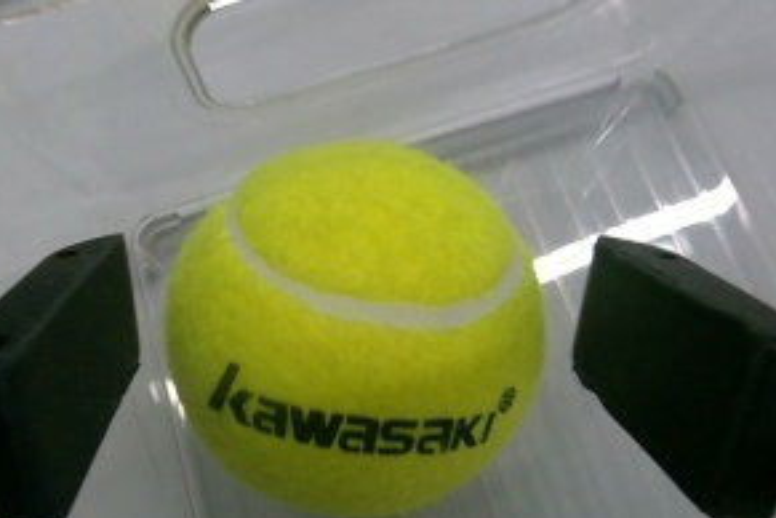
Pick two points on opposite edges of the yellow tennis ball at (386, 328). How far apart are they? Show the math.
Physical size ≈ 6.0 cm
Opposite edges: (166, 328), (542, 328)
Size in the image = 542 − 166 = 376 px
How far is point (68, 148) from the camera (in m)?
0.164
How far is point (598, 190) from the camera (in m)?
0.148
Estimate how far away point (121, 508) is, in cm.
14.0
